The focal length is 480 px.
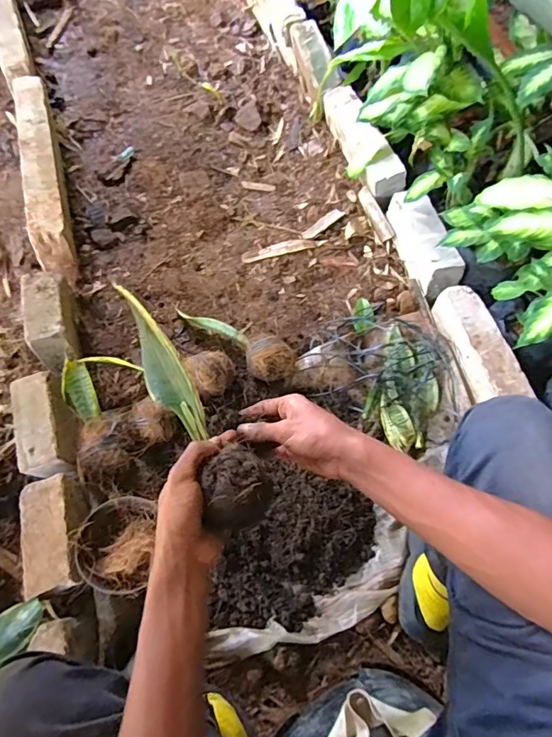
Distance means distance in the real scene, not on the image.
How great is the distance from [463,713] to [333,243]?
101.5 cm

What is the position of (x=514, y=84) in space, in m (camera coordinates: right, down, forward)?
(0.477, -0.566, 0.964)

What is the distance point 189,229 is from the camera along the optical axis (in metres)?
1.30

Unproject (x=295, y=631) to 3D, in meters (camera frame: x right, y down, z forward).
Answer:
(0.033, 0.440, 0.809)

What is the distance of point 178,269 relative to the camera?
4.021 ft

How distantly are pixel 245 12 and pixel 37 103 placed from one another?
93.7cm

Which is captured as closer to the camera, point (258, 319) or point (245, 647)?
point (245, 647)

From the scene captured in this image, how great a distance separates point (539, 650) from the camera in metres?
0.43

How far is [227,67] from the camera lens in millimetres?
1595

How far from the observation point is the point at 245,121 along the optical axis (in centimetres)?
147.6

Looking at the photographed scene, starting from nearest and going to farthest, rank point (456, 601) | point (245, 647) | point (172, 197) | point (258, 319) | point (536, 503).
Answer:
point (536, 503)
point (456, 601)
point (245, 647)
point (258, 319)
point (172, 197)

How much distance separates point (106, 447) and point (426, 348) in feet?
2.20

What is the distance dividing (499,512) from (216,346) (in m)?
0.78

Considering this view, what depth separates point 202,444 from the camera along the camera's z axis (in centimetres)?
46.6

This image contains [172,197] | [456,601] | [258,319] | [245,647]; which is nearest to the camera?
[456,601]

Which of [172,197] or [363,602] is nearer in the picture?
[363,602]

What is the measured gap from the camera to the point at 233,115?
1500 mm

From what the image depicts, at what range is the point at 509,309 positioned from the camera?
104.0 centimetres

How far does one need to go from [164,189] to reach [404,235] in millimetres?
676

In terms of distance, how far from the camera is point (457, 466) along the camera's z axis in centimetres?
51.3

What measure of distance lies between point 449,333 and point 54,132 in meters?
1.26

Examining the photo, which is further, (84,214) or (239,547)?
(84,214)

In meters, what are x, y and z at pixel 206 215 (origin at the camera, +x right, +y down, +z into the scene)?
(-0.190, -0.421, 1.329)
